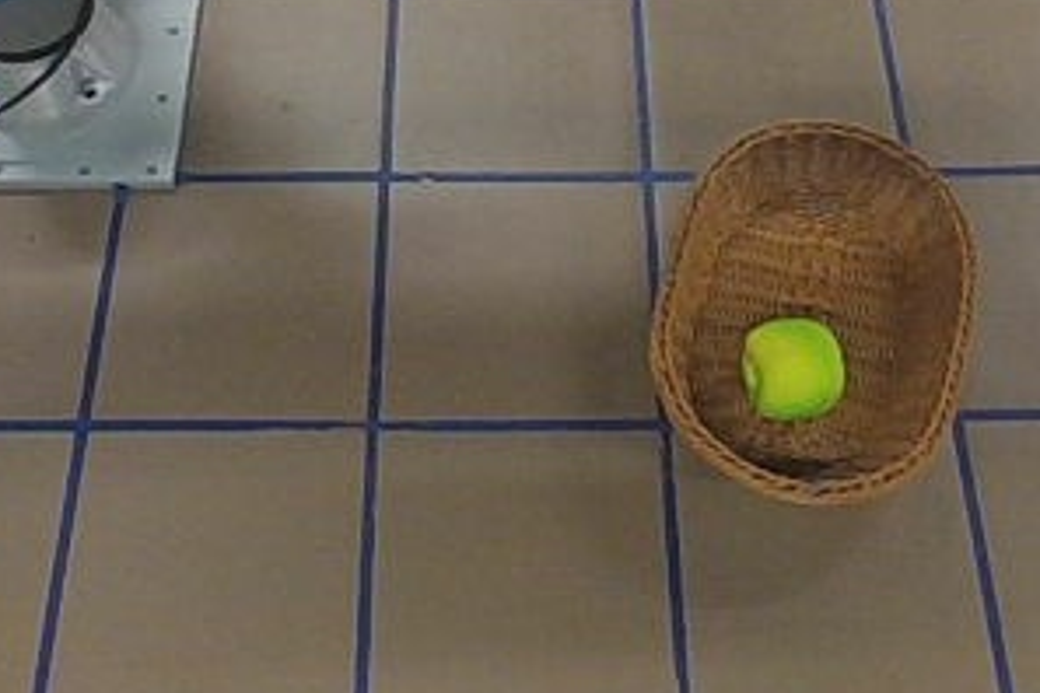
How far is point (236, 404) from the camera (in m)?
1.077
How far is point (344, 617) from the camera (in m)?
0.986
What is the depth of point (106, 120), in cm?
119.7
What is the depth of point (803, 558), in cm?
100.5
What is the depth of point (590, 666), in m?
0.969
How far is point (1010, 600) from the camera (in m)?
0.988
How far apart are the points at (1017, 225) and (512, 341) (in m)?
0.466
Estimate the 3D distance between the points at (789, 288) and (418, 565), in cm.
38.9
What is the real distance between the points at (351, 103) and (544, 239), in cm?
23.5
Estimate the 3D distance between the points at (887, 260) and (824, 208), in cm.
7.3
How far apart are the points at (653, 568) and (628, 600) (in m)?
0.031
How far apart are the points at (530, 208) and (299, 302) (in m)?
0.223
